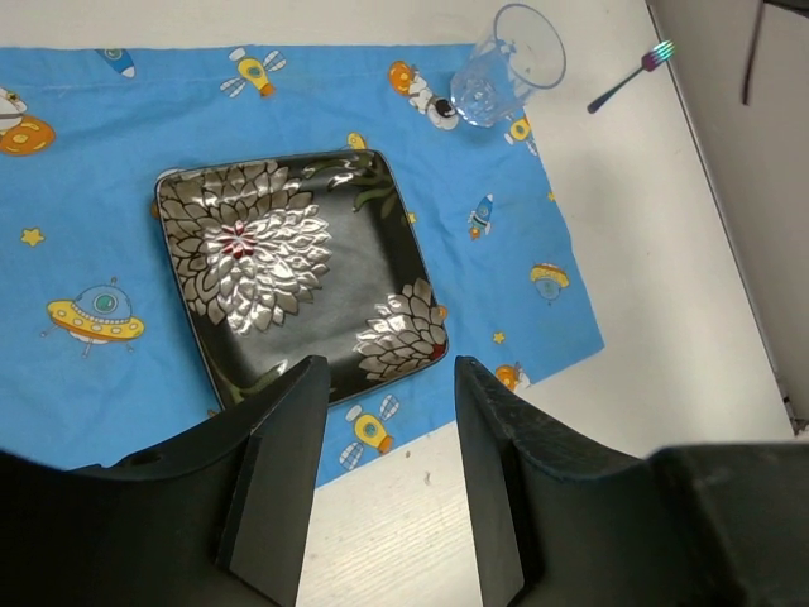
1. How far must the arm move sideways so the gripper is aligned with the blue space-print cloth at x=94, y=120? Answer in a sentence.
The sideways correction needed to align the end effector with the blue space-print cloth at x=94, y=120 is 21.7 centimetres to the left.
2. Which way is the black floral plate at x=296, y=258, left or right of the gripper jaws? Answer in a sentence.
Compared with the jaws, the black floral plate at x=296, y=258 is off to the left.
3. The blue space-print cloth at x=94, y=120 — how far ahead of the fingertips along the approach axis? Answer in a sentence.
The along-axis distance from the fingertips to the blue space-print cloth at x=94, y=120 works out to 24.4 centimetres.
